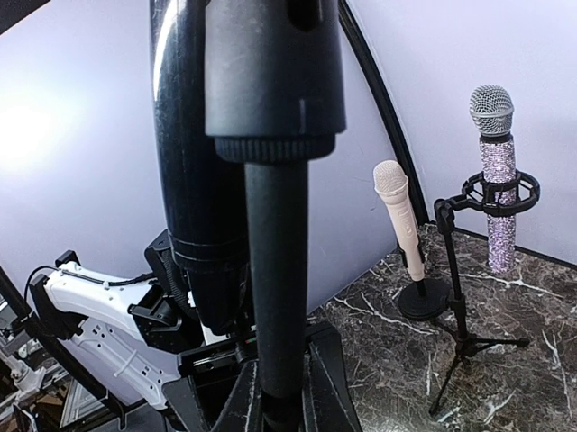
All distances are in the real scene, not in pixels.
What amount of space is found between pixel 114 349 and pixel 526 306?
720 mm

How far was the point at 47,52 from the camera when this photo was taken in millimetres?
447

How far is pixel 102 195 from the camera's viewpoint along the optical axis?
0.558 m

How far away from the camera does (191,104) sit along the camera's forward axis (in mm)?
74

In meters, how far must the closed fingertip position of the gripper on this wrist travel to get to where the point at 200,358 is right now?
0.125

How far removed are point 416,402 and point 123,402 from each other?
70.9 centimetres

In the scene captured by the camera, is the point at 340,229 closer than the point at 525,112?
No

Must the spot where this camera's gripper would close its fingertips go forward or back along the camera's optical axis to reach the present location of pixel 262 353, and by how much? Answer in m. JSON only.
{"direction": "back", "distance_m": 0.027}

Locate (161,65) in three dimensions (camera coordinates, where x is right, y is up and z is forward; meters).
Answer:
(-0.031, 0.040, 0.070)

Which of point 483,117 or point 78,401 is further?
point 78,401

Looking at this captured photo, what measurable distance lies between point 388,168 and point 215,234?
1.165ft

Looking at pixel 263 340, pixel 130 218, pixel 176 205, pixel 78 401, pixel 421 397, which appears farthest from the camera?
pixel 78 401

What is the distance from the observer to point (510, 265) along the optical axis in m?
0.326

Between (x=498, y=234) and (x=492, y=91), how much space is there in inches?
6.75

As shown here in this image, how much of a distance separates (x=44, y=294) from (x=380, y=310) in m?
0.629

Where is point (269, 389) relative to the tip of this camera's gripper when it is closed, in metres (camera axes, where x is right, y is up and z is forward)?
(-0.003, 0.007, -0.022)

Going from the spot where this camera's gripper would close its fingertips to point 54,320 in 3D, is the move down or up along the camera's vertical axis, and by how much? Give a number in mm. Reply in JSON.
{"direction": "down", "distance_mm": 104}

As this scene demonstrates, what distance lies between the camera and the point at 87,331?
393 millimetres

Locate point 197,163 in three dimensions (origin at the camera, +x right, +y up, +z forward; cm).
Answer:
(-2.3, 1.5, 8.2)

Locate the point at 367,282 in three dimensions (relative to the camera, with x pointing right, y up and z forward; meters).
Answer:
(0.215, -0.161, 0.729)

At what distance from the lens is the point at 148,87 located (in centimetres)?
55.1

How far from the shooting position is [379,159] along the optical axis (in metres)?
0.787

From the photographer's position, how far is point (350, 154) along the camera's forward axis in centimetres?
75.1

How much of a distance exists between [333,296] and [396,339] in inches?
11.40

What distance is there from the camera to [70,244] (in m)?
0.547

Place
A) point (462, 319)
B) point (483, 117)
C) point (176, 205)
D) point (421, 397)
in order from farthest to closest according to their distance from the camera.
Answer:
point (421, 397) > point (462, 319) > point (483, 117) > point (176, 205)

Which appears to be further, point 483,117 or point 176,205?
point 483,117
